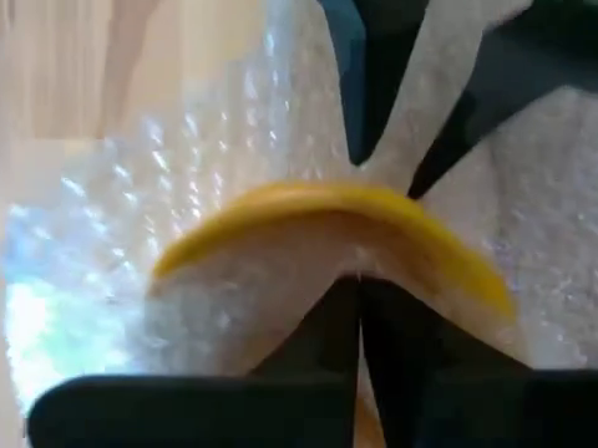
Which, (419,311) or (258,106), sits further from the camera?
(258,106)

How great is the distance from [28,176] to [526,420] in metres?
0.236

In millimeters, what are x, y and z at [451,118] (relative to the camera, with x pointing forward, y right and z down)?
(122, 47, -33)

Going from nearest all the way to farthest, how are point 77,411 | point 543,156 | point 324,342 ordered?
point 77,411
point 324,342
point 543,156

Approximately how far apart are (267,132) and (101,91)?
0.084m

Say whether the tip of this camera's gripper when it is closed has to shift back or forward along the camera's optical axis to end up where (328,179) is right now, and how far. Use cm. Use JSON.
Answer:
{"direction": "forward", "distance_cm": 7.4}

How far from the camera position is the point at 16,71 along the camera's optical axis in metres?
0.205

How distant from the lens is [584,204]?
6.48 inches

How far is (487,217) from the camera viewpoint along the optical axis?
172 millimetres

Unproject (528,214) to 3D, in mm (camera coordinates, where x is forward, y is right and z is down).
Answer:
(169, 100, -4)

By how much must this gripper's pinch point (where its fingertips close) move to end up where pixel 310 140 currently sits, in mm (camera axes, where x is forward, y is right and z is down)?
(75, -11, -57)

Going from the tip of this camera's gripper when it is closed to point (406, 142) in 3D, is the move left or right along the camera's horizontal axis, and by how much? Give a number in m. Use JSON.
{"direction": "right", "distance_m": 0.031}

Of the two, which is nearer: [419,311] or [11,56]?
[419,311]

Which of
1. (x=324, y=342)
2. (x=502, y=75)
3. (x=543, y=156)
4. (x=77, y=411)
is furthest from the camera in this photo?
(x=543, y=156)

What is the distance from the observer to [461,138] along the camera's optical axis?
0.123 meters

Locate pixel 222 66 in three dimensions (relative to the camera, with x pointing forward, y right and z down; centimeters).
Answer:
(18.7, -3.5, -7.2)

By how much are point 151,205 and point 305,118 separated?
0.084 metres

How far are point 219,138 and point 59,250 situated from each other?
98 mm

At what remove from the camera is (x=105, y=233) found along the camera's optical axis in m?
0.200

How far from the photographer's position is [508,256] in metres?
0.171

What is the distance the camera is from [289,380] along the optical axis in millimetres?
35

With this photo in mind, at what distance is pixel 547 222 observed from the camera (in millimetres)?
168

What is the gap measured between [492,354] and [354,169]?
127 mm

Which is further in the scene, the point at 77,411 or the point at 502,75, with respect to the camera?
the point at 502,75

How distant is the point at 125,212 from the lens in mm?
199

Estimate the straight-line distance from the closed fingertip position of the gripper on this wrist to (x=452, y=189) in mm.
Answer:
89

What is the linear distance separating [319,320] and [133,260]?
14.9 centimetres
